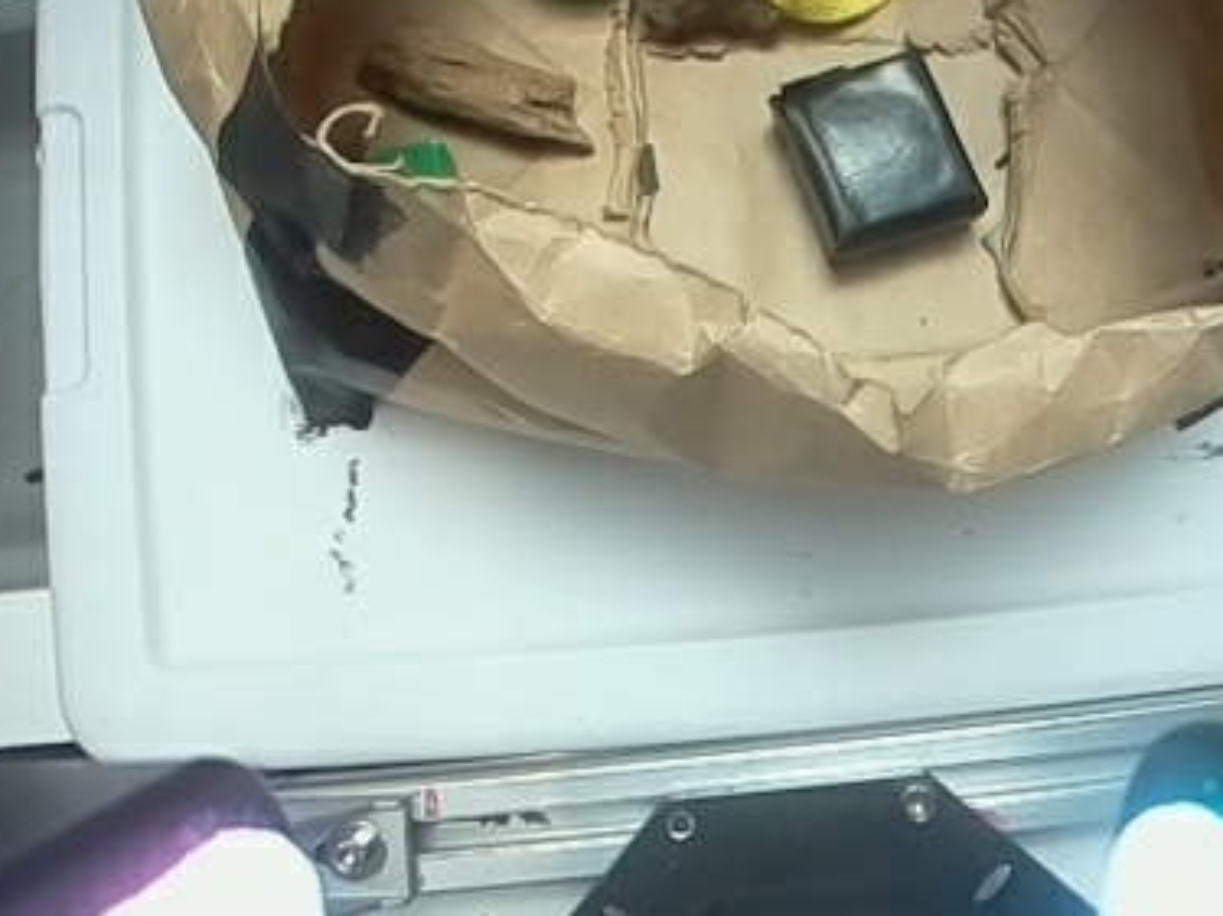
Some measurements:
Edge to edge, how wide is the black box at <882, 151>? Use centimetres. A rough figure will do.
approx. 4cm
